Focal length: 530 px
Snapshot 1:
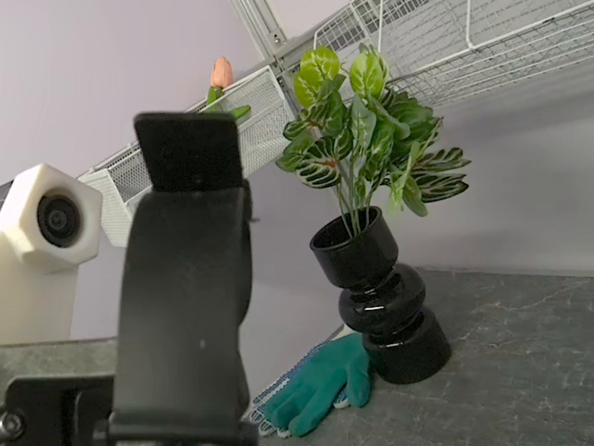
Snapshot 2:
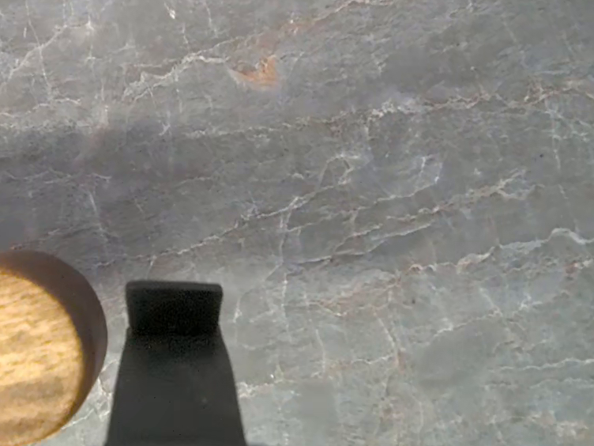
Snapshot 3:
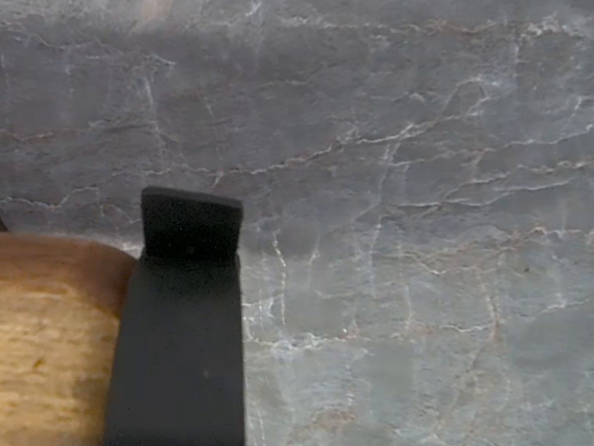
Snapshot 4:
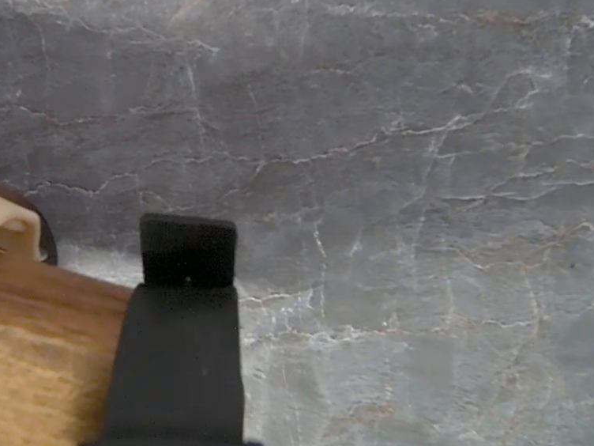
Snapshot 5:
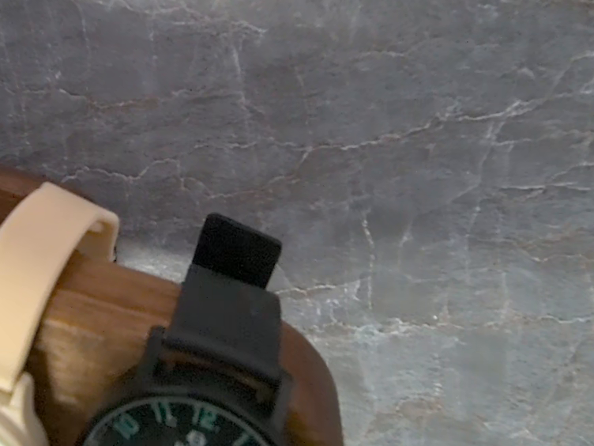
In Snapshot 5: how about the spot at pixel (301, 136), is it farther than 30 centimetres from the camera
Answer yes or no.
no
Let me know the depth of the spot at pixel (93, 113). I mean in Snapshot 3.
The depth is 16.9 centimetres.
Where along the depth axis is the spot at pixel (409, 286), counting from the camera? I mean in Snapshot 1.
The spot at pixel (409, 286) sits about 65.2 centimetres away.
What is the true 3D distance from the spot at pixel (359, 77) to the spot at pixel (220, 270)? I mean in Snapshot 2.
Just about 9.4 centimetres.
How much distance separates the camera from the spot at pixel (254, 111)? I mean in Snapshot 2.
It's 22.5 centimetres away.
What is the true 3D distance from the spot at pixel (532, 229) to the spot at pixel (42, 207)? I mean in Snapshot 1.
67.9 centimetres
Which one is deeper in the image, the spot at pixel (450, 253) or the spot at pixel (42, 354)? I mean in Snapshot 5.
Farther: the spot at pixel (450, 253)
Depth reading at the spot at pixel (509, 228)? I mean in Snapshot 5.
It's 18.5 centimetres away.
